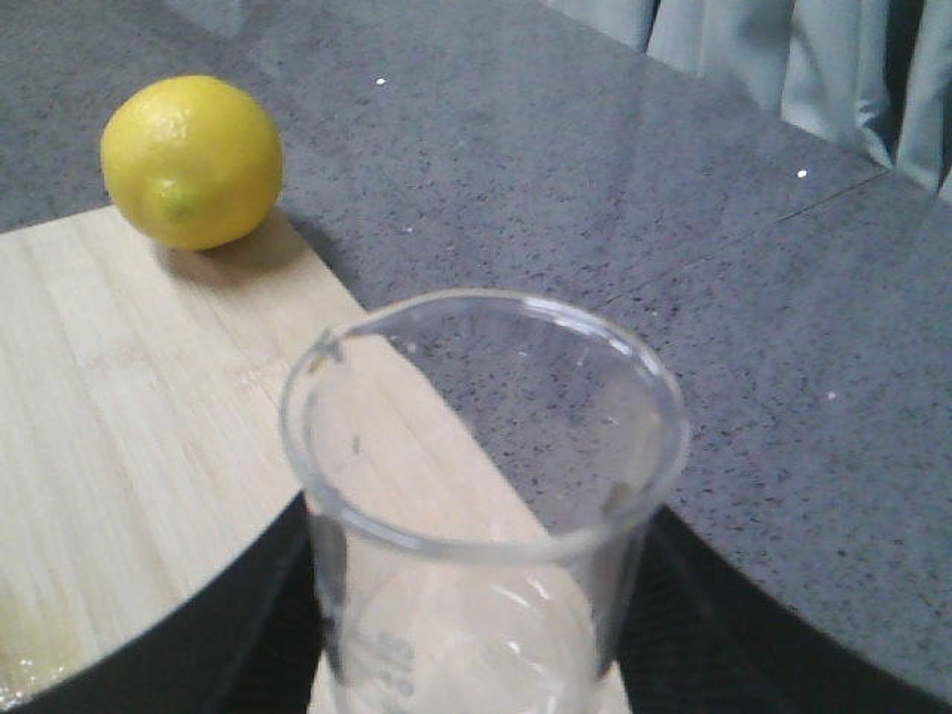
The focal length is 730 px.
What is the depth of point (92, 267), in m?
0.291
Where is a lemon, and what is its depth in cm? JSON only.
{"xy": [189, 149], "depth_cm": 25.4}
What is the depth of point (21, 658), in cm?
18.0
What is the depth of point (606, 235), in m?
0.362
